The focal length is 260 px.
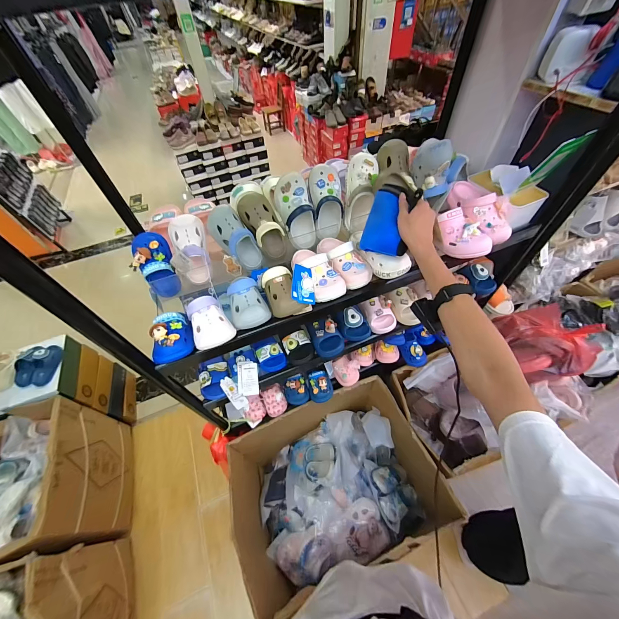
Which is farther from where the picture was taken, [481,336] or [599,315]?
[599,315]

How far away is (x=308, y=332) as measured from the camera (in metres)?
0.879

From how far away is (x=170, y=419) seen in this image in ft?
5.470

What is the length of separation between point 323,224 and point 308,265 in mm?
188

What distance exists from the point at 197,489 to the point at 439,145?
1862mm

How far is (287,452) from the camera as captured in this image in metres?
1.347

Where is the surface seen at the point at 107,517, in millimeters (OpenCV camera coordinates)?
(-948, 977, 1241)

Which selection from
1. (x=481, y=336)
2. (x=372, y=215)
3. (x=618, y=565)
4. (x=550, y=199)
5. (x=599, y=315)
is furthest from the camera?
(x=599, y=315)

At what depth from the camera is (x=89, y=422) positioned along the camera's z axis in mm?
1320

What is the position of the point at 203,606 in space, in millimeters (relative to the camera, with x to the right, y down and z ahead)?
(-492, 1372, 1225)

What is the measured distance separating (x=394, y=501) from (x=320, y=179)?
117.4cm

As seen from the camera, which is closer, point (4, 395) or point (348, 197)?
point (348, 197)

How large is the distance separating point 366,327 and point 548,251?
2.675ft

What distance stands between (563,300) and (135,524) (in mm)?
2441

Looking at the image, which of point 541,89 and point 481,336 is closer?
point 481,336

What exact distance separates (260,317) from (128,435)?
5.186 ft

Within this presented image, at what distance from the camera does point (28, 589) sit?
0.836 meters

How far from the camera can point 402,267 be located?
61.6 centimetres

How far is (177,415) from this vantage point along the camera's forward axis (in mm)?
1675

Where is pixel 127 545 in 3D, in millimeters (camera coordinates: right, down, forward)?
(-895, 1163, 1303)

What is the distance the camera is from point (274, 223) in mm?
675

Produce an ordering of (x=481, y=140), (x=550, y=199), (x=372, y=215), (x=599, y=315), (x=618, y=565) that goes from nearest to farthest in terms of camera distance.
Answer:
1. (x=618, y=565)
2. (x=372, y=215)
3. (x=550, y=199)
4. (x=481, y=140)
5. (x=599, y=315)

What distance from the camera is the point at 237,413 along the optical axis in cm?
100.1
